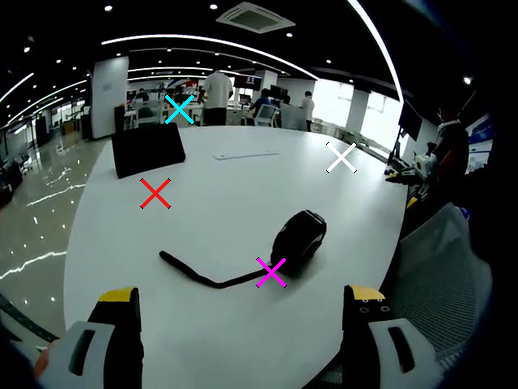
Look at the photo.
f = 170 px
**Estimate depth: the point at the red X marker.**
13.8 inches

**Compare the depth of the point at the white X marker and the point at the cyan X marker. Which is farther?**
the point at the cyan X marker

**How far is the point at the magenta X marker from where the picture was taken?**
9.5 inches

